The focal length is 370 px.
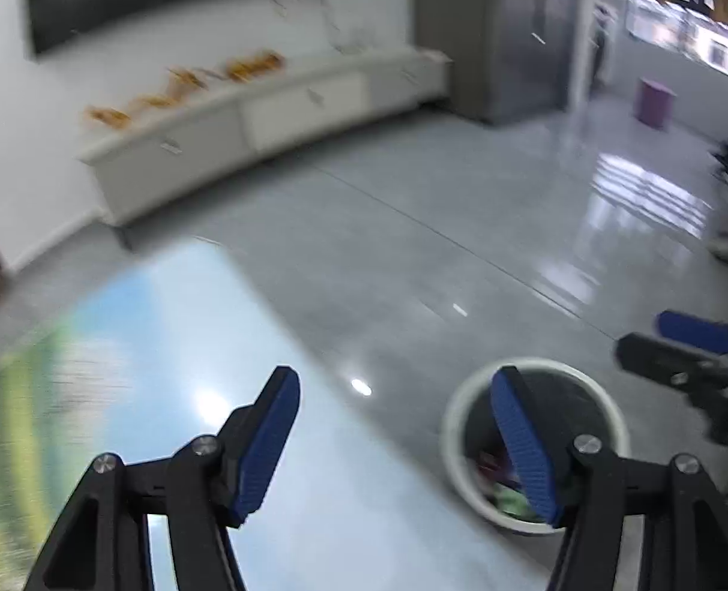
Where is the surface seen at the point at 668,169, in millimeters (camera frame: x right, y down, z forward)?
(1812, -740, 1553)

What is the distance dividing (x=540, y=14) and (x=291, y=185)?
1754 millimetres

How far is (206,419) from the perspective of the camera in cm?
24.3

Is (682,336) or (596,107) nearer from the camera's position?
(682,336)

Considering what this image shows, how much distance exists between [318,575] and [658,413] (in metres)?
0.874

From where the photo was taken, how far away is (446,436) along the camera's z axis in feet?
1.390

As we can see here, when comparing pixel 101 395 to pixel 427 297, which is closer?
pixel 101 395

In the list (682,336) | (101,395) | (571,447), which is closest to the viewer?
(571,447)

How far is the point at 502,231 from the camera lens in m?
1.151

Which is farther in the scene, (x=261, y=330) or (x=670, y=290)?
(x=670, y=290)

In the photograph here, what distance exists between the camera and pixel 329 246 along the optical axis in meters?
1.138

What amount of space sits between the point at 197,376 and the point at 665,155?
274.0 cm

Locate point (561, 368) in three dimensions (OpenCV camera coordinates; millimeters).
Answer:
(269, 104, 449)

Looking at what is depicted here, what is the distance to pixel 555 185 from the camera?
136.5 centimetres

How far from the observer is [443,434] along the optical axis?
2.282ft

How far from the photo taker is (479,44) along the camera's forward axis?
4.999 ft

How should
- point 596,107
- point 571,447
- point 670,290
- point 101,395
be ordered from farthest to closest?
point 596,107
point 670,290
point 101,395
point 571,447

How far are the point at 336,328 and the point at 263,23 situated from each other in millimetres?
1401

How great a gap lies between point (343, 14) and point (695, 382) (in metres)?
2.027

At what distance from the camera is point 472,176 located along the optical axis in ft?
4.651

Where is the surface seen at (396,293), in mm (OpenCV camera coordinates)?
(86, -5, 977)

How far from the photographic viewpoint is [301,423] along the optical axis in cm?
24.0

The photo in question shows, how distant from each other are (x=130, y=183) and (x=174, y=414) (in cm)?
119.9
